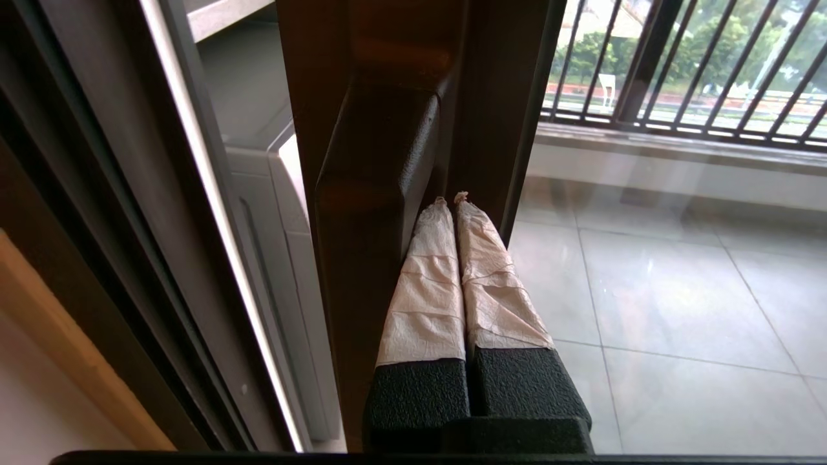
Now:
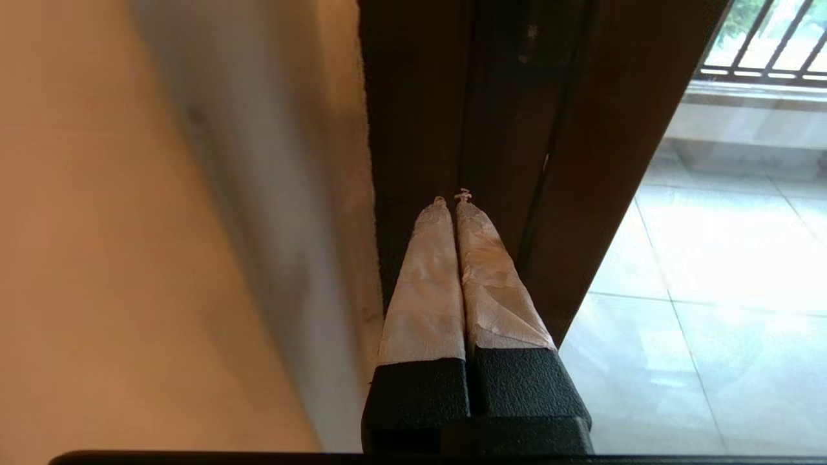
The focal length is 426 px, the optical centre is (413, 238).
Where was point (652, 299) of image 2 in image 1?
[587, 342]
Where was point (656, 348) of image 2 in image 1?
[583, 391]
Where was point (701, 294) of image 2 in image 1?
[635, 339]
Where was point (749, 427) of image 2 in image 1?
out of view
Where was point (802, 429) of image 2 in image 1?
out of view
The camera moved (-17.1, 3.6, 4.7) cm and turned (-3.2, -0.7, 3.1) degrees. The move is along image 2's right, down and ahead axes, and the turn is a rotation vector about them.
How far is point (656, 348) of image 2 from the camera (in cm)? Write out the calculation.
Same point in image 1: (583, 391)
Lens distortion: small
With the camera's turn undone = (583, 391) rotated by (3.2, 0.7, -3.1) degrees = (593, 356)
Shift in x = 593 - 656 = -63 px
Pixels from centre = 593 - 413 = 180 px
Depth = (focal length * move right - pixels from centre * move ahead) / shift = (426 * (-17.1) - 180 * 4.7) / (-63) = (-7284.6 - 846) / (-63) = -8130.6 / (-63) = 129.1 cm
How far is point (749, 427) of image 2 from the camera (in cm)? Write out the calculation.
Same point in image 1: out of view, so can't triangulate
Estimated depth ~ 112.1 cm
